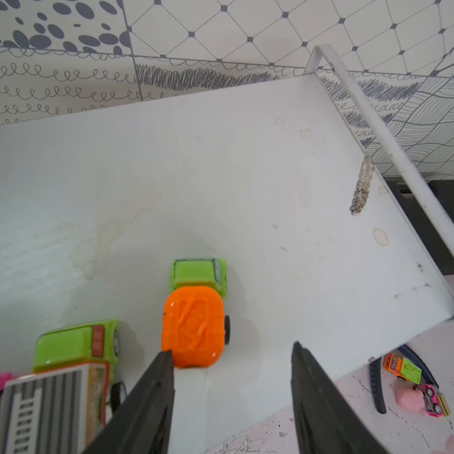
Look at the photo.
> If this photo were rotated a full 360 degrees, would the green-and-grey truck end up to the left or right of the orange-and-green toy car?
left
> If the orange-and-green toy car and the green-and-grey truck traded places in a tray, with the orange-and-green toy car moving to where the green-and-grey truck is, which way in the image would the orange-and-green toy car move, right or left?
left
